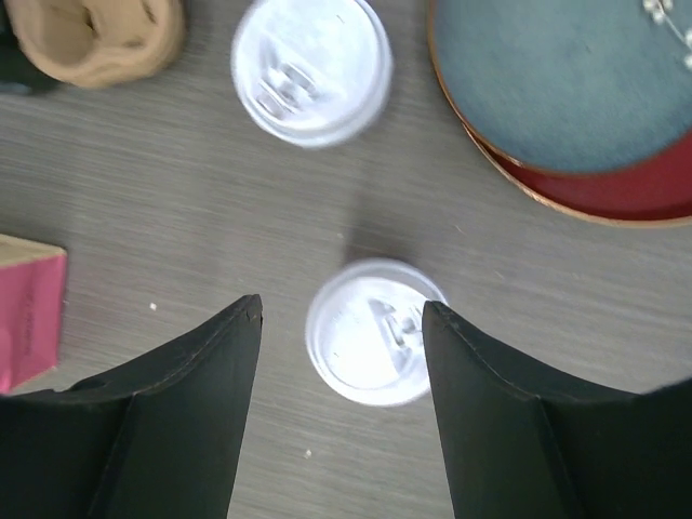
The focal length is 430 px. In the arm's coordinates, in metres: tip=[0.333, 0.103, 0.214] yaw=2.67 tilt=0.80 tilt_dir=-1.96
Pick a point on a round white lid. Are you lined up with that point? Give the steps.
Round white lid: at (310, 60)
Spot straight below the gripper: (356, 277)
Gap right in the image: about -0.026 m
Gap up in the image: about 0.121 m
Image right, in the arm's axes = (cos(yaw), sin(yaw)) = (cos(2.67), sin(2.67)) = (-0.891, 0.454)
Image up, in the arm's axes = (-sin(yaw), cos(yaw)) = (-0.454, -0.891)
Move = gap right * image right + gap up * image up = -0.026 * (-0.891, 0.454) + 0.121 * (-0.454, -0.891) = (-0.032, -0.120) m
Target = tip + move = (0.333, 0.103) + (-0.032, -0.120) = (0.301, -0.017) m
Length of the move = sqrt((-0.032)^2 + (-0.120)^2) = 0.124 m
Lined up (within 0.02 m)? 0.124 >= 0.02, so no
